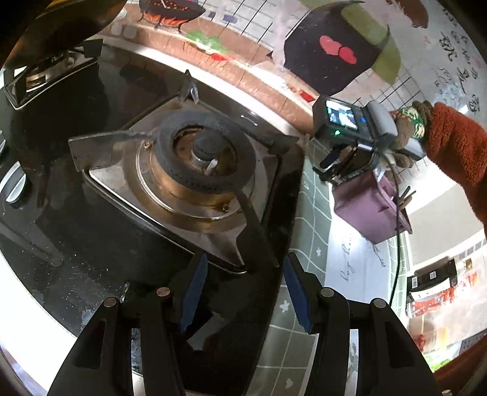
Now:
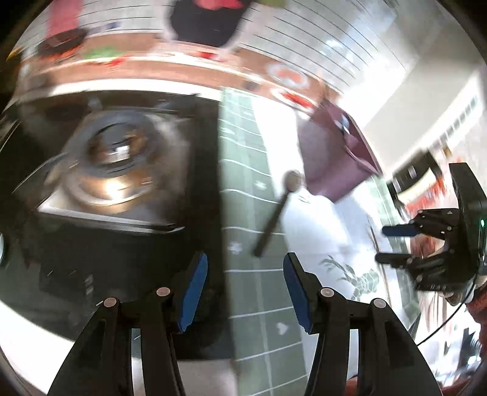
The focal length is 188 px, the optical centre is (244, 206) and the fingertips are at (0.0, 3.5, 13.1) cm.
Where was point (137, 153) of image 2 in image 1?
[221, 173]
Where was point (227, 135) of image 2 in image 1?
[306, 192]
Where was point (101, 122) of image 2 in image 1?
[195, 117]
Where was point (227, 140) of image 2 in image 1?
[305, 197]
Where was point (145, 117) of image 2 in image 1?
[246, 139]
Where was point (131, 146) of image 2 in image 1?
[218, 162]
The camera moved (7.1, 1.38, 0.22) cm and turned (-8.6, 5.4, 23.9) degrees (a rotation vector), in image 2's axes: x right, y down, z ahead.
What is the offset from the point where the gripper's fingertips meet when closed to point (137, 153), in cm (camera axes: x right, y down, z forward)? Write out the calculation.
In image 1: (221, 173)
Lens distortion: too large to triangulate
Depth by eye: about 17.9 cm
Right of the camera: about -11.9 cm
Down from the camera: about -5.8 cm
From the fingertips = (right, down, depth) - fingertips = (-11.9, -5.8, 17.9) - (0.0, 3.5, 13.1) = (-11.9, -9.3, 4.8) cm
If I closed now, would that point be between the fingertips? no
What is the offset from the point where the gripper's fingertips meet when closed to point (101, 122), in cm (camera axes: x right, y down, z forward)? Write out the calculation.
In image 1: (195, 117)
Lens distortion: too large to triangulate
Depth by eye: about 17.7 cm
Right of the camera: about -19.0 cm
Down from the camera: about -11.2 cm
From the fingertips = (right, down, depth) - fingertips = (-19.0, -11.2, 17.7) - (0.0, 3.5, 13.1) = (-19.0, -14.7, 4.6) cm
If I closed now, would that point be between the fingertips? no
